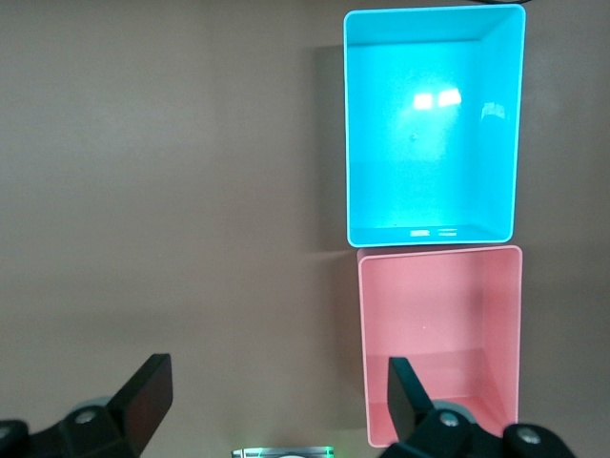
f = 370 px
Tell me the distance from the viewpoint to the spot at column 39, row 334. Tell me briefly.
66.6 cm, roughly.
How far off is the spot at column 535, row 249 from whoever took this picture? Tell me briefly.
Its depth is about 62.9 cm.
Estimate depth: the spot at column 488, row 267. Tell me briefly.
Depth: 62.8 cm.
is the spot at column 322, row 34 further away than 26 cm from cam
Answer yes or no.
Yes.
Work out how far the spot at column 41, row 218 is from the camera's viewpoint. Tell me briefly.
Close to 63.3 cm.
